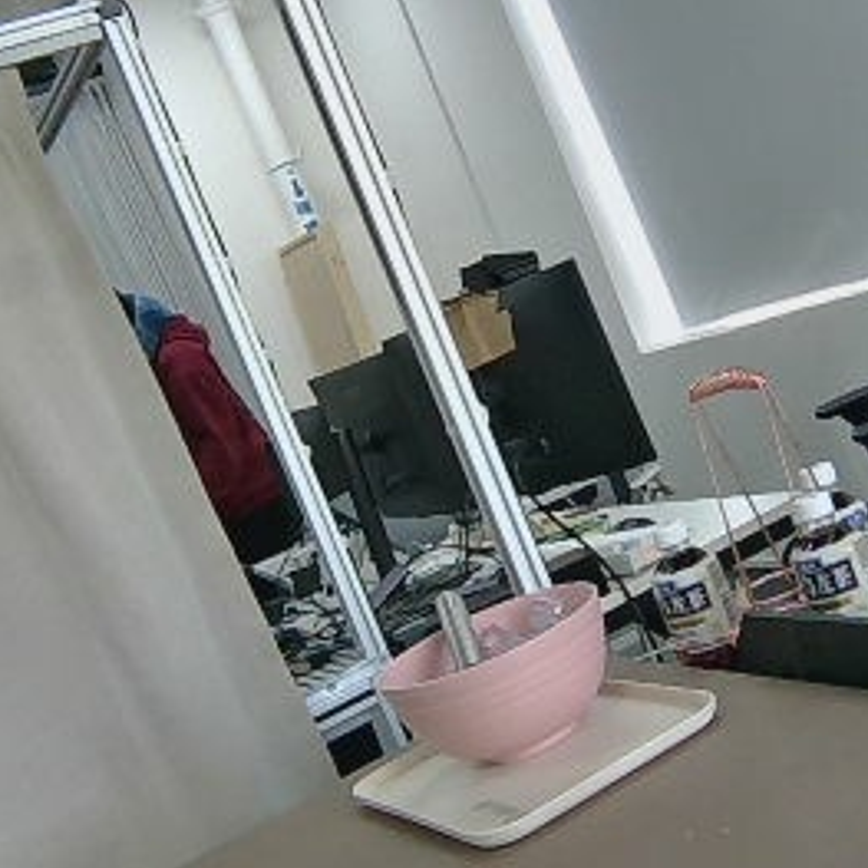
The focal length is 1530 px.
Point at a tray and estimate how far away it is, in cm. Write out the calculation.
Position in the image: (486, 806)
Opposite edges: (396, 816), (715, 710)
Size in pixels = √((715 − 396)² + (816 − 710)²) = 336 px
Actual size ≈ 26.1 cm
Depth = focal length × actual size ÷ size in pixels = 1530 × 26.1 ÷ 336 = 118.8 cm
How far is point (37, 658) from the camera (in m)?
1.844
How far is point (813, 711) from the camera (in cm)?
107.8
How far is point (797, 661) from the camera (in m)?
1.163
